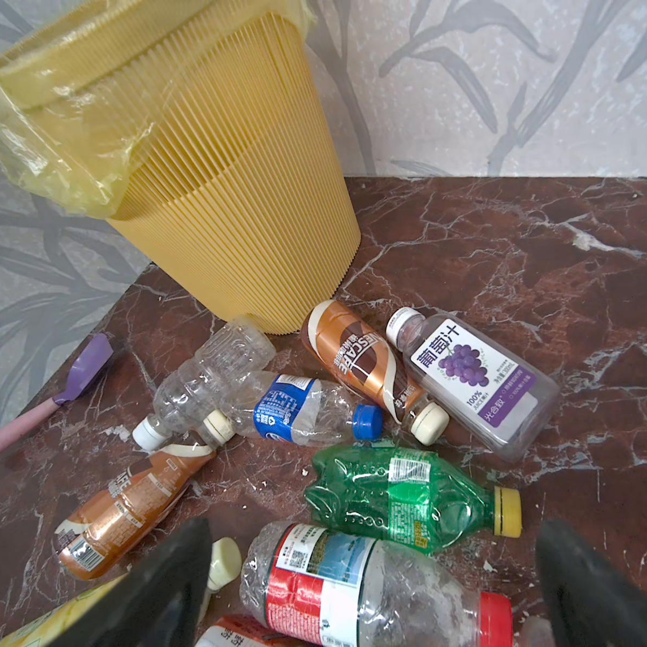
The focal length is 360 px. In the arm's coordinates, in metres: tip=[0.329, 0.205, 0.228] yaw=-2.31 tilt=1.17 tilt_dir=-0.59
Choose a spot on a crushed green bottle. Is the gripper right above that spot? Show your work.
Crushed green bottle: at (387, 493)
Going straight down, the gripper lands at: (459, 598)
Offset right in the image ≈ -0.042 m
Offset up in the image ≈ 0.061 m
Image right, in the arm's axes = (cos(yaw), sin(yaw)) = (cos(-2.31), sin(-2.31)) = (-0.674, -0.739)
Image up, in the arm's axes = (-sin(yaw), cos(yaw)) = (0.739, -0.674)
Move = offset right * image right + offset up * image up = -0.042 * (-0.674, -0.739) + 0.061 * (0.739, -0.674) = (0.073, -0.010) m
Target = tip + move = (0.329, 0.205) + (0.073, -0.010) = (0.402, 0.195) m
Distance to move = sqrt(0.073^2 + (-0.010)^2) = 0.074 m
Lined up (within 0.02 m)? 0.074 >= 0.02, so no
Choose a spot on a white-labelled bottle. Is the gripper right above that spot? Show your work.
White-labelled bottle: at (308, 412)
Going straight down, the gripper lands at: (459, 598)
Offset right in the image ≈ -0.117 m
Offset up in the image ≈ 0.137 m
Image right, in the arm's axes = (cos(yaw), sin(yaw)) = (cos(-2.31), sin(-2.31)) = (-0.674, -0.739)
Image up, in the arm's axes = (-sin(yaw), cos(yaw)) = (0.739, -0.674)
Move = offset right * image right + offset up * image up = -0.117 * (-0.674, -0.739) + 0.137 * (0.739, -0.674) = (0.180, -0.006) m
Target = tip + move = (0.329, 0.205) + (0.180, -0.006) = (0.509, 0.199) m
Distance to move = sqrt(0.180^2 + (-0.006)^2) = 0.180 m
Lined up (within 0.02 m)? 0.180 >= 0.02, so no
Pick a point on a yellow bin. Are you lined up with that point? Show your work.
Yellow bin: at (150, 113)
Going straight down, the gripper lands at: (459, 598)
Offset right in the image ≈ -0.137 m
Offset up in the image ≈ 0.239 m
Image right, in the arm's axes = (cos(yaw), sin(yaw)) = (cos(-2.31), sin(-2.31)) = (-0.674, -0.739)
Image up, in the arm's axes = (-sin(yaw), cos(yaw)) = (0.739, -0.674)
Move = offset right * image right + offset up * image up = -0.137 * (-0.674, -0.739) + 0.239 * (0.739, -0.674) = (0.269, -0.060) m
Target = tip + move = (0.329, 0.205) + (0.269, -0.060) = (0.598, 0.145) m
Distance to move = sqrt(0.269^2 + (-0.060)^2) = 0.276 m
Lined up (within 0.02 m)? 0.276 >= 0.02, so no
